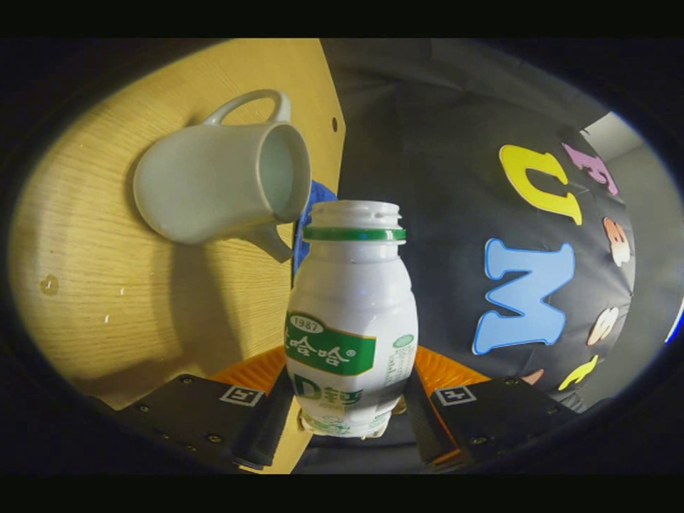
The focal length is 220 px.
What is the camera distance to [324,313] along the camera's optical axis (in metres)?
0.076

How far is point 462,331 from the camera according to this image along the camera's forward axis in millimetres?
458

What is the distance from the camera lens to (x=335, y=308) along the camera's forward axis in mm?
76

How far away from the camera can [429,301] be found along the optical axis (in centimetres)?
47.7

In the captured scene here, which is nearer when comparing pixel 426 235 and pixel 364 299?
pixel 364 299

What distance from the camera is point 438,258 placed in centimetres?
48.2

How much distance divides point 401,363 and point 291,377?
2.23 inches

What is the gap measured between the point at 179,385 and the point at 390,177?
590 millimetres

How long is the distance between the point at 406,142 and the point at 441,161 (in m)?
0.120

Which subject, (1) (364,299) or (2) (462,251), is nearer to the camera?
(1) (364,299)

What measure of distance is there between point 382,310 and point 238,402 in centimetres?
7.2

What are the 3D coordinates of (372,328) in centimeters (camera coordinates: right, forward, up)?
(1.2, 7.5, -2.9)

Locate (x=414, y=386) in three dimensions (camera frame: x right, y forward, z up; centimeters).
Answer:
(3.9, 8.7, -7.5)

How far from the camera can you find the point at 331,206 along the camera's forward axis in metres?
0.082

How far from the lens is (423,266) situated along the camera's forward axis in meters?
0.486

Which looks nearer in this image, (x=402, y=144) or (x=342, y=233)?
(x=342, y=233)

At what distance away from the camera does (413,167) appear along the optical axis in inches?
20.24
